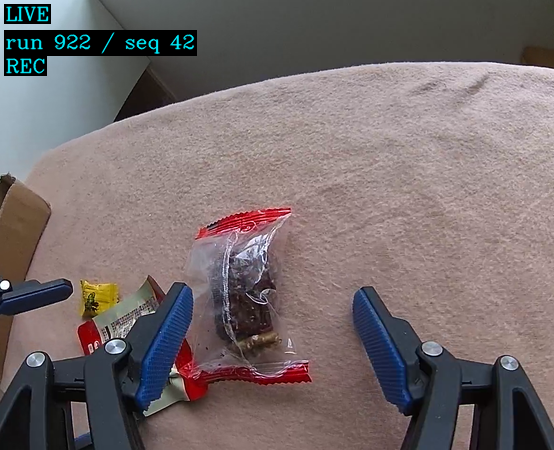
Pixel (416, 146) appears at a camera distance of 138 millimeters.
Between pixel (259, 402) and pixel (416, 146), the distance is 149 millimeters.
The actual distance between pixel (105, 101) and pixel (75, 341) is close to 590 millimeters.
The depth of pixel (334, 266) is 132 millimeters.
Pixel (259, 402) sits 116 millimeters from the camera.
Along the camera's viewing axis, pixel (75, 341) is 172 millimeters out.
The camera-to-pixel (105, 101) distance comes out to 552 millimeters.
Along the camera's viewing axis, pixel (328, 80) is 181 millimeters out.
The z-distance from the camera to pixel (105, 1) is 462 millimeters.
